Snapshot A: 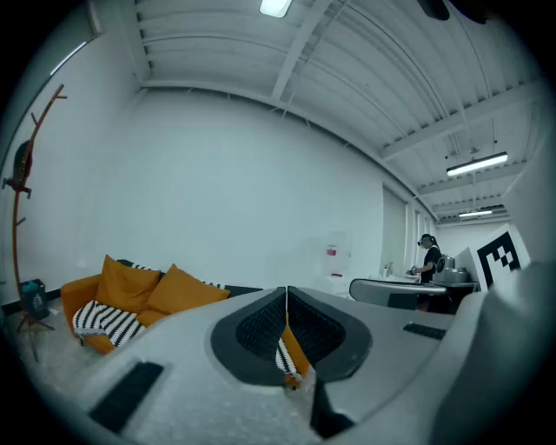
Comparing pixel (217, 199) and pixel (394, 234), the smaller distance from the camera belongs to pixel (217, 199).
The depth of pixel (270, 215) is 132 centimetres.
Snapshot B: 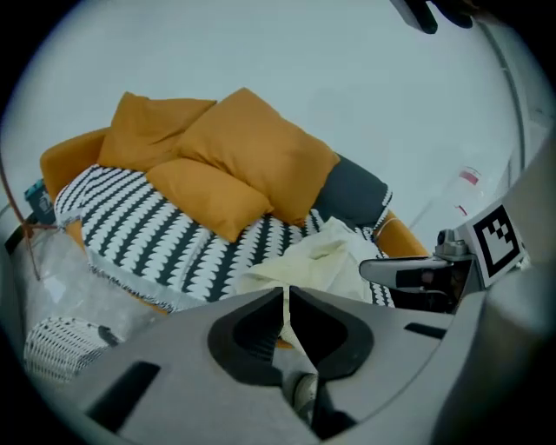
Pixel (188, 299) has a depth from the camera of 18 centimetres.
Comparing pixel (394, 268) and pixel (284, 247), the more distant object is pixel (284, 247).
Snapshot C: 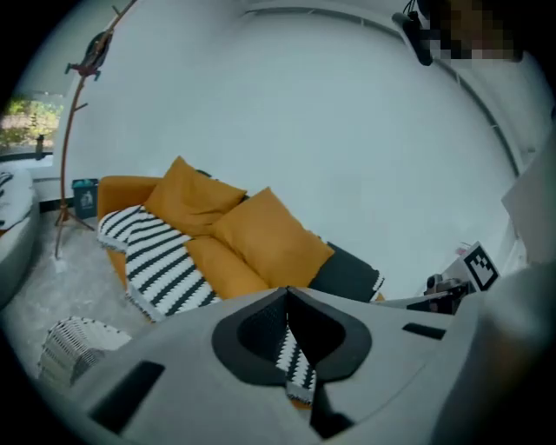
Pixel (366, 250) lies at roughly 77 centimetres from the camera.
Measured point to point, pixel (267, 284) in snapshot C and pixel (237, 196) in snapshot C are 49 centimetres apart.
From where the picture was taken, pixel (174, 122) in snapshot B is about 35 centimetres away.
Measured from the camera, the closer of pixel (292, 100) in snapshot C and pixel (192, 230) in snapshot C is pixel (192, 230) in snapshot C.
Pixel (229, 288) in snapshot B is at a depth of 22 centimetres.
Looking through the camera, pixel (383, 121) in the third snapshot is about 60 centimetres away.
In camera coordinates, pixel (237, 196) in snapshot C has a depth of 71 centimetres.
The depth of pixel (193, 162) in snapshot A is 107 centimetres.
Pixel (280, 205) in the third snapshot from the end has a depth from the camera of 137 centimetres.
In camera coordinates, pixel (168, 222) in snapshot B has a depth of 27 centimetres.
